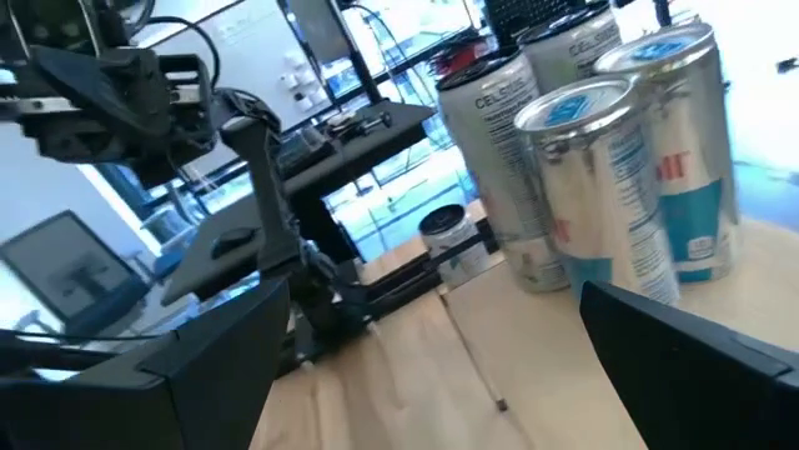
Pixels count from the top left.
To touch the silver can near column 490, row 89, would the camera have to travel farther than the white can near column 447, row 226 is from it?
no

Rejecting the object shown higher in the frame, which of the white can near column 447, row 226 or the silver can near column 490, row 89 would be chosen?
the white can

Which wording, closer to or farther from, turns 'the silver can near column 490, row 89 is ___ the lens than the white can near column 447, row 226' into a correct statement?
closer to

